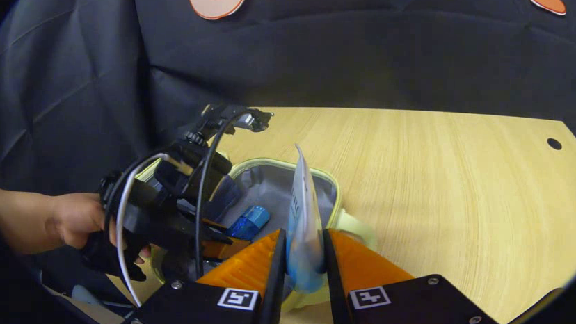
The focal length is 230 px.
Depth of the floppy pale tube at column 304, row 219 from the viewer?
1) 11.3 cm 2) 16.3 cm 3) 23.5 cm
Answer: 1) 11.3 cm
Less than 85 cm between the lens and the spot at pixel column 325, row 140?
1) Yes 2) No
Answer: 1) Yes
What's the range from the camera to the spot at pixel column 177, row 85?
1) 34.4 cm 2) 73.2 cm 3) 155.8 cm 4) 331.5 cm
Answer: 2) 73.2 cm
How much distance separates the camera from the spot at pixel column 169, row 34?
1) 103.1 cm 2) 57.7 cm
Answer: 2) 57.7 cm
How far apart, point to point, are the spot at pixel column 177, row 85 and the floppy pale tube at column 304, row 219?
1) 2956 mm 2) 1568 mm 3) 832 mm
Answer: 3) 832 mm
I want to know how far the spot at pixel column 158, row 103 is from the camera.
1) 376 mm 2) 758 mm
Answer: 2) 758 mm
